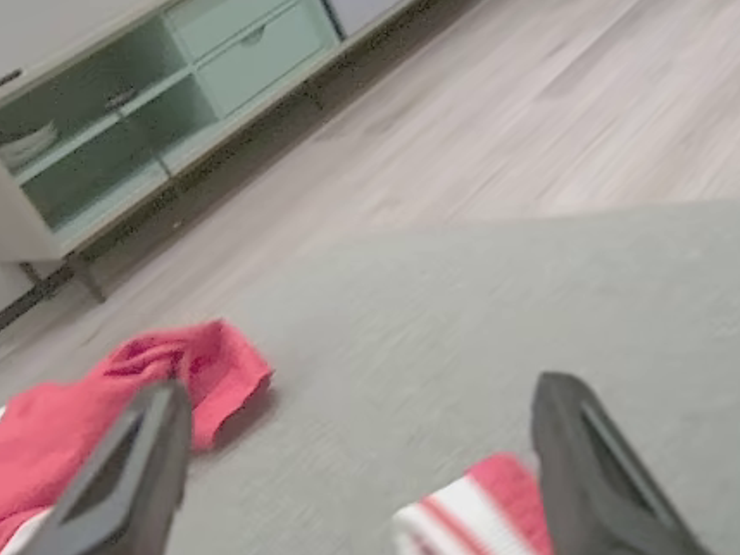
1. the spot at (x=363, y=330) or the spot at (x=154, y=457) nearer to camera
The spot at (x=154, y=457).
2. Range to the spot at (x=501, y=31)?
~2.36 meters.
3. What is the direct line distance between the spot at (x=154, y=457) and the spot at (x=363, y=330)?
~0.32 meters.
4. Which is the closer of the two, the spot at (x=466, y=185) or the spot at (x=330, y=176)?
The spot at (x=466, y=185).
